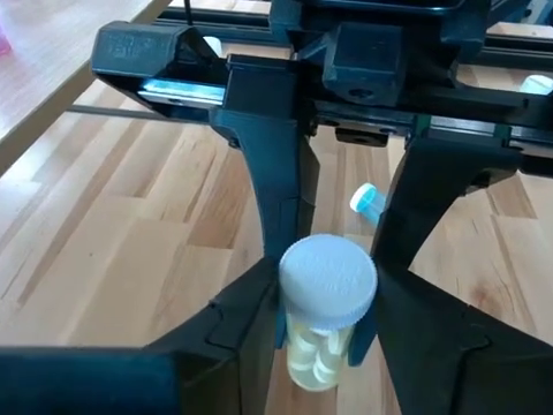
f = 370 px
The depth offset of the surface at (46, 261) relative to the yellow bottle @ (319, 311) is 8.1 inches.
The image puts the surface at (547, 120) at a depth of 4.5 inches.
The segment joining the surface at (413, 178) and the yellow bottle @ (319, 311) has a length of 2.3 inches.
The 3D distance between the surface at (547, 120) and the surface at (333, 295) comes to 3.6 inches.
The distance separating the surface at (21, 63) and the surface at (46, 261) is roughly 6.0 inches.
